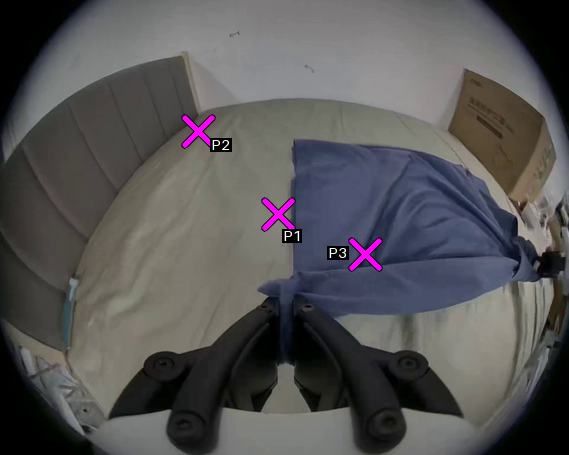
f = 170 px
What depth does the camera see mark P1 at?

Somewhere near 0.223 metres.

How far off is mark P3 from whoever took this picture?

It's about 0.175 metres away.

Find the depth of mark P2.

Estimated at 0.467 metres.

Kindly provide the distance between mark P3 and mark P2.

Best guess: 0.603 metres.

